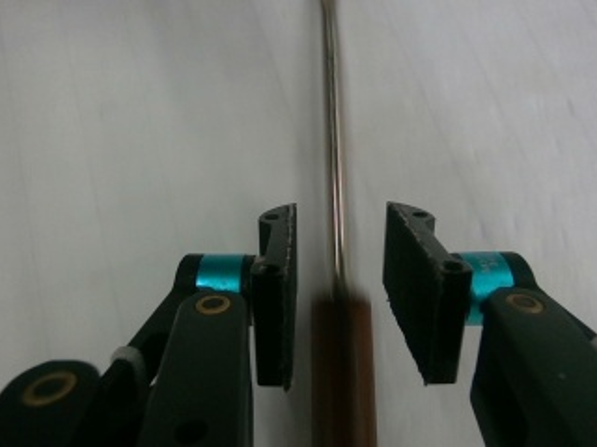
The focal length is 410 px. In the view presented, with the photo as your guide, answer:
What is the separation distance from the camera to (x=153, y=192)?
0.451ft

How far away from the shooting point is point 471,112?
14.1cm

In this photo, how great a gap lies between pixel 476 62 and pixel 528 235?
65mm

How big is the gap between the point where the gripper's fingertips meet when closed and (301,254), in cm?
2.0

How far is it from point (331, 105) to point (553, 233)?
0.278ft

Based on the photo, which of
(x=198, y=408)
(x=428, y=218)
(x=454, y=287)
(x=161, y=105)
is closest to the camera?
(x=198, y=408)

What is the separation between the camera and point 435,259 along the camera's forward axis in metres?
0.07

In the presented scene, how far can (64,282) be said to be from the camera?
0.13m

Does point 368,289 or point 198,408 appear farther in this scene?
point 368,289

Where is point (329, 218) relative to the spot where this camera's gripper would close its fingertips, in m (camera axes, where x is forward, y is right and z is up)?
(0.021, 0.001, 0.008)

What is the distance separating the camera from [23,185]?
0.14 metres

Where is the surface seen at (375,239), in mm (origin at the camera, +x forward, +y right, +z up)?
(131, 25, -5)

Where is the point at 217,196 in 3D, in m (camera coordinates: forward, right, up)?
(0.136, -0.027, 0.009)

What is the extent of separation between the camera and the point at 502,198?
0.13 m

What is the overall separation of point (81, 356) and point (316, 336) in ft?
0.24

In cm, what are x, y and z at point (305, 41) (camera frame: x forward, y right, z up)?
(15.1, 0.3, 6.8)

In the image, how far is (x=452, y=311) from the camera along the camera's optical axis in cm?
7.1

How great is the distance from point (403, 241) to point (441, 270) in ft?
0.06

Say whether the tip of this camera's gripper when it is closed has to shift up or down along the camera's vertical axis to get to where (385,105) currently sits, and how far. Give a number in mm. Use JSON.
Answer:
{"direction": "up", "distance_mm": 48}

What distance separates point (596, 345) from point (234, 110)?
0.12 m

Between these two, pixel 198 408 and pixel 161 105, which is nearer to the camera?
pixel 198 408

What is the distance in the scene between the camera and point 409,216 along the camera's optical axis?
0.09m

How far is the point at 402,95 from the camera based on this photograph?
14.4 centimetres

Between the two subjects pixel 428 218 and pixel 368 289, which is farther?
pixel 368 289

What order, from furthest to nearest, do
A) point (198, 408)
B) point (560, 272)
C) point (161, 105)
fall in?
1. point (161, 105)
2. point (560, 272)
3. point (198, 408)

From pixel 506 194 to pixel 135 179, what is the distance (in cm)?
12.5

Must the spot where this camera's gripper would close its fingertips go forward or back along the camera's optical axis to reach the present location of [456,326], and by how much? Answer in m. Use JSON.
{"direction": "back", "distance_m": 0.040}
